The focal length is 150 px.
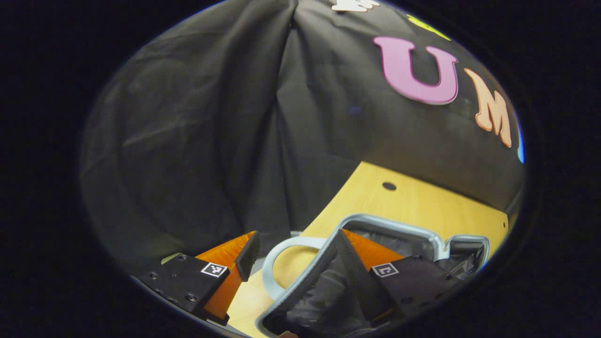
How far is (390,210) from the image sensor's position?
330mm

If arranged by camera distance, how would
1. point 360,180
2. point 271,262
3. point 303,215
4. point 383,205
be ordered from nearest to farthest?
point 271,262 → point 383,205 → point 360,180 → point 303,215

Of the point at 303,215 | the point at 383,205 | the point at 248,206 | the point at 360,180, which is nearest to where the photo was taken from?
the point at 383,205

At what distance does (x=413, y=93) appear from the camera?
31.5 centimetres

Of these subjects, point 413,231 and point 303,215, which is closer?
point 413,231

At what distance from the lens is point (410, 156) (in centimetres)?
45.5

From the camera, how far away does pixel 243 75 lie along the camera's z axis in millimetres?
420

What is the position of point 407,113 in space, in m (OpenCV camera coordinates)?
(0.359, -0.222, 0.376)

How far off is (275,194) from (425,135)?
710 mm

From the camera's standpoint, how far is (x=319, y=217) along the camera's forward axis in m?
0.320

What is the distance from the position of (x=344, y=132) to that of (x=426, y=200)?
418 mm

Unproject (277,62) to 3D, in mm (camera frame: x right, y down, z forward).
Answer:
(-100, -531, 476)

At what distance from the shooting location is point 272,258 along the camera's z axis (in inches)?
7.32

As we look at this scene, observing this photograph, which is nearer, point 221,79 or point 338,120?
point 221,79

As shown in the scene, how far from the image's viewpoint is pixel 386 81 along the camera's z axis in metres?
0.348

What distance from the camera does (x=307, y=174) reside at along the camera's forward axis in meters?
0.770

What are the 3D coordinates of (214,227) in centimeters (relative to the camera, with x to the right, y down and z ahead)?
(-40.1, 29.5, 57.6)

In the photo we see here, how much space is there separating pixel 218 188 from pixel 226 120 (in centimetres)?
29.9

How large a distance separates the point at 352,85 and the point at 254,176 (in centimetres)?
58.0

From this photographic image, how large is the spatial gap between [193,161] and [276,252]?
437 mm

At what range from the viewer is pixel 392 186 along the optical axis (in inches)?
16.92

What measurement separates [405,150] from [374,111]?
7.91 inches

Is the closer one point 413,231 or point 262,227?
point 413,231
